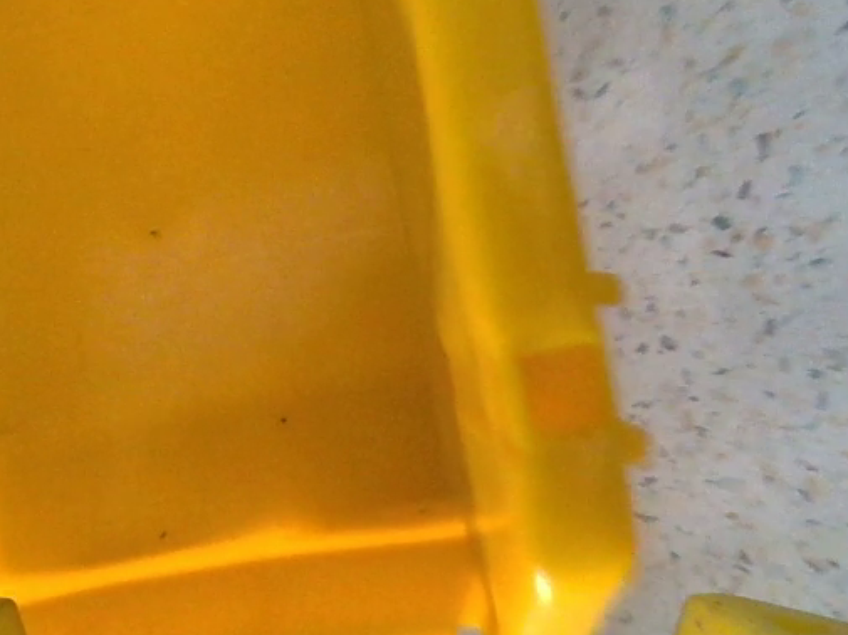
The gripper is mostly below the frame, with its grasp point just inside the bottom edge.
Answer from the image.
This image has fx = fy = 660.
is it lined up with the yellow bin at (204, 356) within 2 centimeters or not
True or false?
false
What is the remaining forward travel for the fingers to reach the yellow bin? Tell me briefly.
5.4 centimeters along the approach axis.
